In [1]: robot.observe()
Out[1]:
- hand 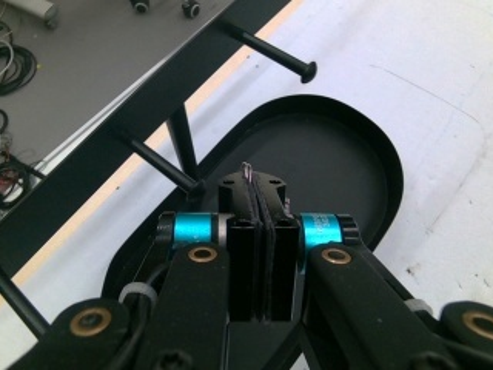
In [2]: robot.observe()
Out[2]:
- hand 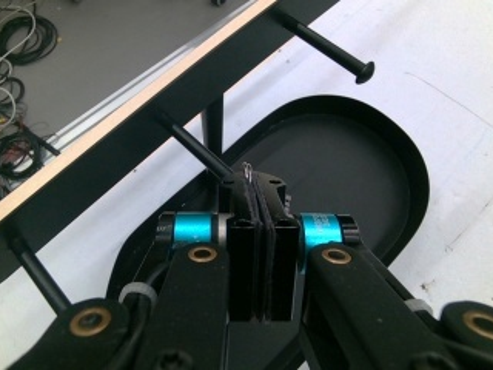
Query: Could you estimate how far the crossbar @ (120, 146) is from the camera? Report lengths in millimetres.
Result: Approximately 114 mm.
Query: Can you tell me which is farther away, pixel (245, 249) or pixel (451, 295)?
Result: Pixel (451, 295).
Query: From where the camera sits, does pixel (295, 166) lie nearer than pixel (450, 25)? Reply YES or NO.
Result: YES.
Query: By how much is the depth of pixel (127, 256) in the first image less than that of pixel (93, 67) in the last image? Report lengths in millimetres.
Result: 892 mm.
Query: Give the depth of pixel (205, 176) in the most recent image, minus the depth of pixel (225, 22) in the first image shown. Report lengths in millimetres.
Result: 144 mm.
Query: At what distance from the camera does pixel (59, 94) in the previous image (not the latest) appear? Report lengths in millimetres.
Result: Approximately 1159 mm.
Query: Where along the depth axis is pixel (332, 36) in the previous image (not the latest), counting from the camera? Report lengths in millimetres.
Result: Approximately 377 mm.
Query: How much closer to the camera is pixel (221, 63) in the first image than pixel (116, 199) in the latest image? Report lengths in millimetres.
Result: 150 mm.
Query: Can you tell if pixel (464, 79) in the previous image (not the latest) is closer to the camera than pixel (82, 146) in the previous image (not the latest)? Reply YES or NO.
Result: NO.
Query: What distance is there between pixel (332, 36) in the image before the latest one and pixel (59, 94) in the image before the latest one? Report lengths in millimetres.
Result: Approximately 1115 mm.
